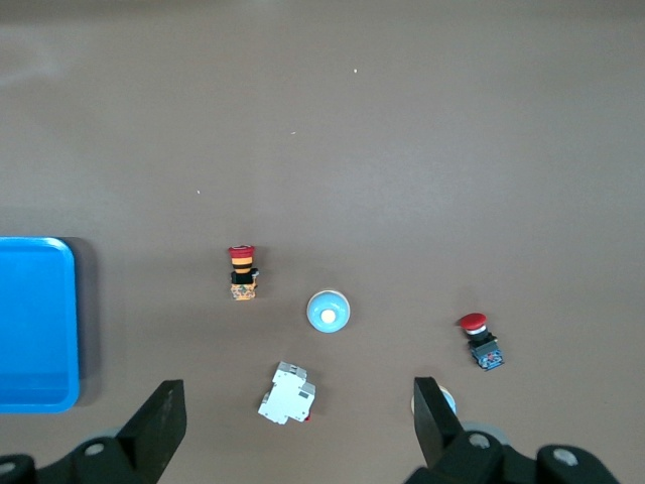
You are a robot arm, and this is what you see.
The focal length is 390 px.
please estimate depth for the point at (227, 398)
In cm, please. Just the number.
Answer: 60.7
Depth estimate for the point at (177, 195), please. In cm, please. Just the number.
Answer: 58.6
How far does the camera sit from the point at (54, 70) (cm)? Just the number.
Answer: 57.7
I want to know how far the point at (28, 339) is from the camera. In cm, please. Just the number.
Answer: 60.0
